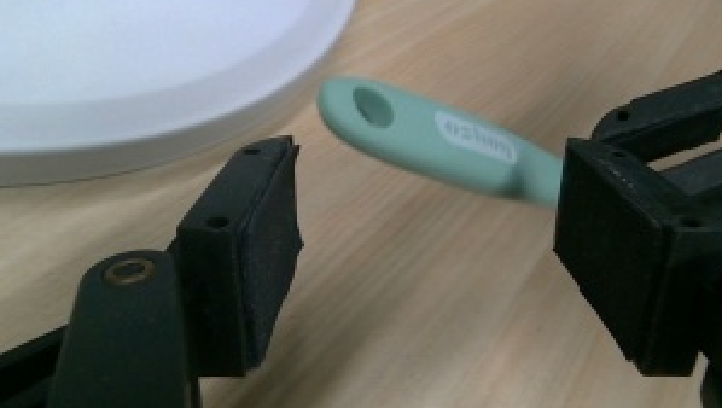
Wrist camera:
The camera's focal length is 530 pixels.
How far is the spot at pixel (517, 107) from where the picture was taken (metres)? 0.198 m
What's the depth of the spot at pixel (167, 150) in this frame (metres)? 0.123 m
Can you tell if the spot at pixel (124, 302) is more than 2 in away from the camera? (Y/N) Y
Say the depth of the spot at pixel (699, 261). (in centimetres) 6.9 cm
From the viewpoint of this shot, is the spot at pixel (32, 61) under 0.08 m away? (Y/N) N
